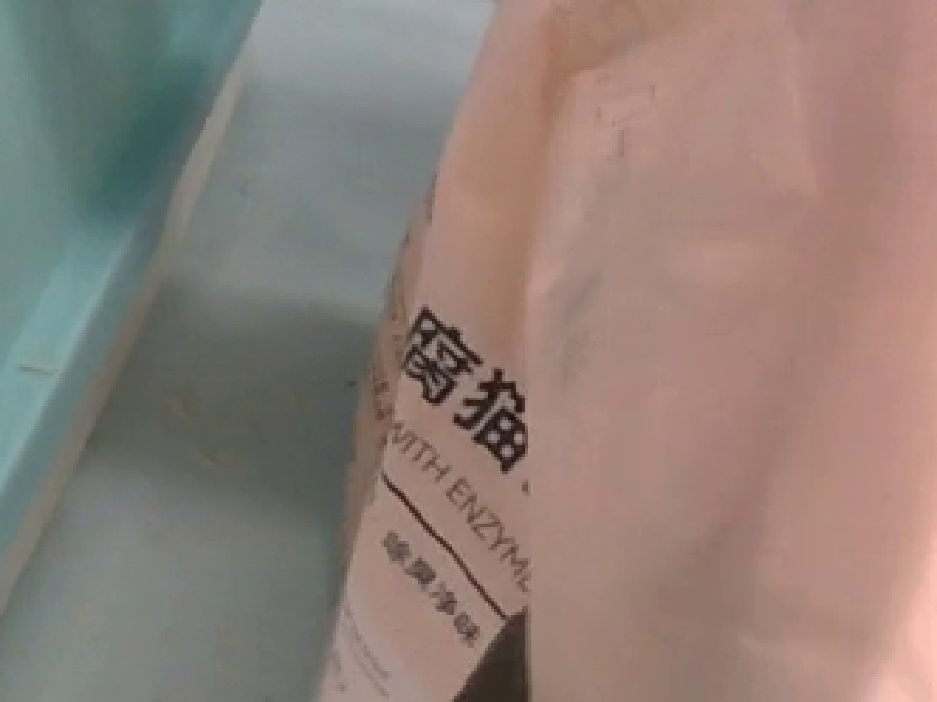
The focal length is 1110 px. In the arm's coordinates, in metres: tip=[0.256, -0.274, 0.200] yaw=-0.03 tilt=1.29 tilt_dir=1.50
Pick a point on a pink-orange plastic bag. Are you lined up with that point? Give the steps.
Pink-orange plastic bag: at (721, 401)
Going straight down, the gripper lands at: (563, 618)
Gap right in the picture ≈ 0.006 m
Gap up in the picture ≈ 0.001 m
Picture right, in the arm's axes = (cos(yaw), sin(yaw)) = (cos(-0.03), sin(-0.03)) = (1.000, -0.030)
Picture up, in the arm's axes = (-sin(yaw), cos(yaw)) = (0.030, 1.000)
Move = gap right × picture right + gap up × picture up = 0.006 × (1.000, -0.030) + 0.001 × (0.030, 1.000) = (0.006, 0.001) m
Goal = tip + move = (0.256, -0.274) + (0.006, 0.001) = (0.262, -0.273) m
Length of the move = √(0.006² + 0.001²) = 0.006 m
Lined up (within 0.02 m)? 0.006 < 0.02, so yes
